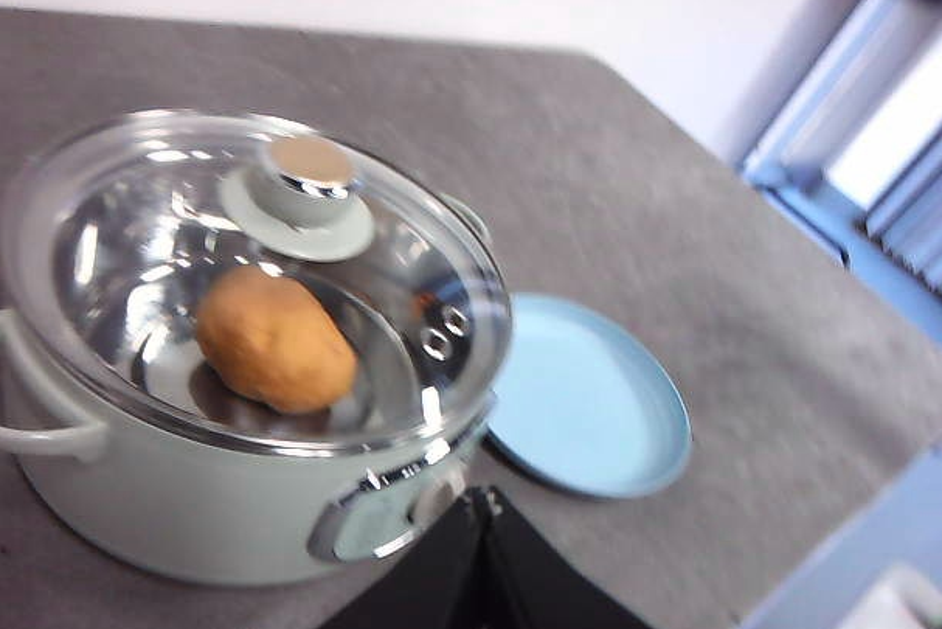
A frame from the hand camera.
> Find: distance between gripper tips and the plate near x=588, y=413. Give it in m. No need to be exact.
Distance is 0.44 m.
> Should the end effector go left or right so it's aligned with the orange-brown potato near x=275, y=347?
The orange-brown potato near x=275, y=347? left.
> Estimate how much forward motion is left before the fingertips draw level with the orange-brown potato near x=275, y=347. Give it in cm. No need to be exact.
22 cm ahead.
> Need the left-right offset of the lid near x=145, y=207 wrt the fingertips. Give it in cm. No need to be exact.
About 18 cm left.
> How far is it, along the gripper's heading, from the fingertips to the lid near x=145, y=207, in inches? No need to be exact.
11 in forward.
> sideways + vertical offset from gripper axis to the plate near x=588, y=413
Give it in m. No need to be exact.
The alignment correction needed for the plate near x=588, y=413 in gripper coordinates is 0.09 m right and 0.16 m down.
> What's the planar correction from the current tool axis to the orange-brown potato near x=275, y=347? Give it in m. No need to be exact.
Move the gripper 0.10 m left and 0.04 m down.
